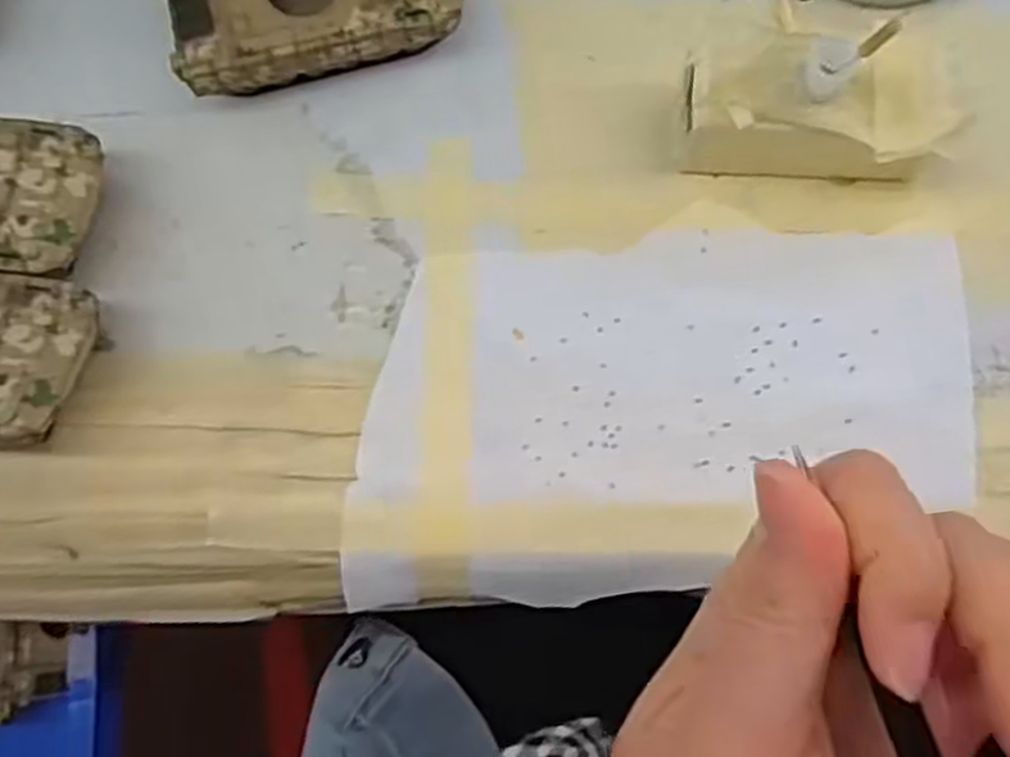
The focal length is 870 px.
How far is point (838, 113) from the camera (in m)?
0.257
